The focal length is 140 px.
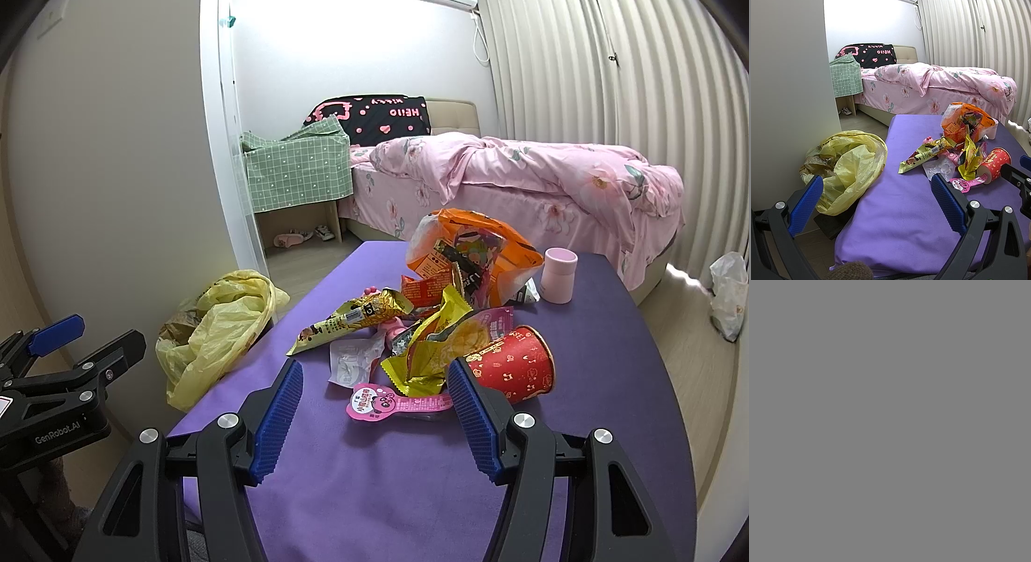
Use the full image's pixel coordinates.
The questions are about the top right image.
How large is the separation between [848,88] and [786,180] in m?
1.573

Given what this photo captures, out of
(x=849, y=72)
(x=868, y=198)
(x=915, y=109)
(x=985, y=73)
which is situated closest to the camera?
(x=868, y=198)

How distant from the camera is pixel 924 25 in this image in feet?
7.352

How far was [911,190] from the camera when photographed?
292 millimetres

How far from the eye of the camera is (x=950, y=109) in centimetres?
37.3

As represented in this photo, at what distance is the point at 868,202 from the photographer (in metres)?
0.268

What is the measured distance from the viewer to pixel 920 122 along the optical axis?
22.50 inches

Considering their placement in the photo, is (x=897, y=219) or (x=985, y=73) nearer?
(x=897, y=219)

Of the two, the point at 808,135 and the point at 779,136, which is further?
the point at 808,135

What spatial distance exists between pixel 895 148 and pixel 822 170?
232 mm

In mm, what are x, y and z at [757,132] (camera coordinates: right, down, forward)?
(-401, -22, 277)

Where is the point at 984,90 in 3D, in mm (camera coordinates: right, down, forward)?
(508, -255, 591)

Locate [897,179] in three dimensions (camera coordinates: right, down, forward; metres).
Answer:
(0.017, 0.093, 0.323)

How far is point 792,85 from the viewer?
30.6 centimetres

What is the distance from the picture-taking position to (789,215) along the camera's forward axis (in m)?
0.056

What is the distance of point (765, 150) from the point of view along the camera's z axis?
31.3 cm

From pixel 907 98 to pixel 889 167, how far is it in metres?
0.895

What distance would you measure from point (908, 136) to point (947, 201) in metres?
0.405

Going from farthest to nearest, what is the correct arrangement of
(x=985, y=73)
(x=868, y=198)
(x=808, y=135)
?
1. (x=985, y=73)
2. (x=808, y=135)
3. (x=868, y=198)

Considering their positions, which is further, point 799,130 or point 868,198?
point 799,130

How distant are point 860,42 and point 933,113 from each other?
1.931 m

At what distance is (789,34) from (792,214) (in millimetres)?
443

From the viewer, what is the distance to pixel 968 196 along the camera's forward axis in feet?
0.835
